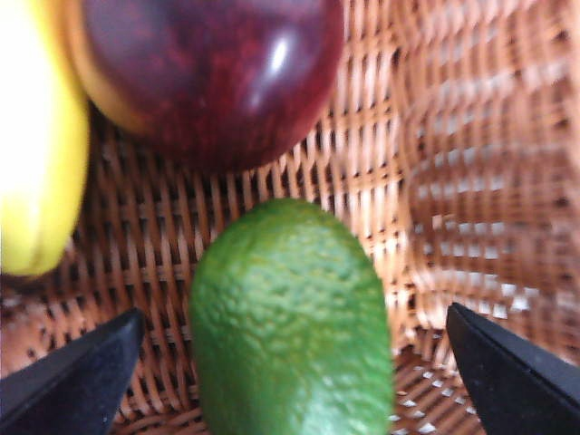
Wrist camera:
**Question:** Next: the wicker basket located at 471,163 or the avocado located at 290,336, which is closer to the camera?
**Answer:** The nearer to the camera, of the wicker basket located at 471,163 and the avocado located at 290,336, is the avocado.

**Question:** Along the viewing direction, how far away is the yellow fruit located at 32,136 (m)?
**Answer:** Along the camera's viewing axis, the yellow fruit located at 32,136 is 0.101 metres out.

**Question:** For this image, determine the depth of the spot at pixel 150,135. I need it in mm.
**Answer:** The spot at pixel 150,135 appears at a camera distance of 100 millimetres.

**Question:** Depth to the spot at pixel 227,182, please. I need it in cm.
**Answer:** The spot at pixel 227,182 has a depth from the camera of 14.5 centimetres.

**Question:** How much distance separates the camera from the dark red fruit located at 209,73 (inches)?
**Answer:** Looking through the camera, the dark red fruit located at 209,73 is about 3.4 inches away.

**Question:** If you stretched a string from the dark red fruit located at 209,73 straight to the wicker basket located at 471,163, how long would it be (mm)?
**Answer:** The Euclidean distance from the dark red fruit located at 209,73 to the wicker basket located at 471,163 measures 83 millimetres.

